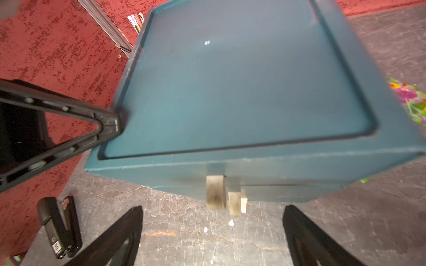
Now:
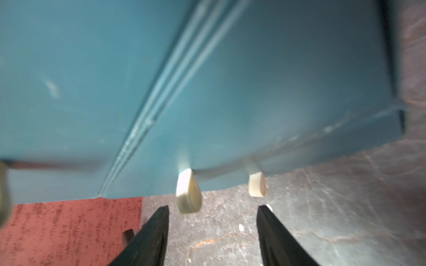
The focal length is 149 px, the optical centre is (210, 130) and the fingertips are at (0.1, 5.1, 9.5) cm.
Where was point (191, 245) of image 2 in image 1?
[145, 232]
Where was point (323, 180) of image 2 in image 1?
[268, 217]
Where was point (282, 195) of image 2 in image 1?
[243, 217]
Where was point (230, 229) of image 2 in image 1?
[195, 229]
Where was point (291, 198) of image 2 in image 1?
[248, 221]
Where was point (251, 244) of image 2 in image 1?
[210, 242]
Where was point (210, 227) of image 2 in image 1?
[174, 222]
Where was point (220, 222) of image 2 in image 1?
[187, 221]
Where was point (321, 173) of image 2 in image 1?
[269, 214]
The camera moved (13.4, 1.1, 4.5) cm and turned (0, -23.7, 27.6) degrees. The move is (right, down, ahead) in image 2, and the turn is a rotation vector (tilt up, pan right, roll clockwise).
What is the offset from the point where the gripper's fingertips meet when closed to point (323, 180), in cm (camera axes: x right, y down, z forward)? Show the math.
Same point in image 1: (268, 217)
Lens distortion: small
Corrected for the turn = (268, 217) rotated by (0, 23.7, -27.6) degrees = (412, 182)
Parallax in x = 412 − 323 = 89 px
Pixels from centre = 412 − 210 = 202 px
Depth = (focal length × move right − pixels from centre × move ahead) ÷ parallax = (149 × 13.4 − 202 × 4.5) ÷ 89 = (1996.6 − 909) ÷ 89 = 1087.6 ÷ 89 = 12.2 cm
Right of the camera ≈ 9.3 cm
Down from the camera ≈ 3.9 cm
Offset = (right, down, depth) − fingertips = (9.3, 3.9, 12.2) − (0.1, 5.1, 9.5) = (9.2, -1.2, 2.7) cm
Would closing now pinch that exact spot? no
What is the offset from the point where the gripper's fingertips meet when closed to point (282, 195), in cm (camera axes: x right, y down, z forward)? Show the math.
Same point in image 1: (243, 217)
Lens distortion: small
Corrected for the turn = (243, 217) rotated by (0, 23.7, -27.6) degrees = (369, 192)
Parallax in x = 369 − 282 = 87 px
Pixels from centre = 369 − 210 = 159 px
Depth = (focal length × move right − pixels from centre × move ahead) ÷ parallax = (149 × 13.4 − 159 × 4.5) ÷ 87 = (1996.6 − 715.5) ÷ 87 = 1281.1 ÷ 87 = 14.7 cm
Right of the camera ≈ 7.1 cm
Down from the camera ≈ 6.0 cm
Offset = (right, down, depth) − fingertips = (7.1, 6.0, 14.7) − (0.1, 5.1, 9.5) = (7.0, 0.9, 5.2) cm
Would closing now pinch that exact spot? no
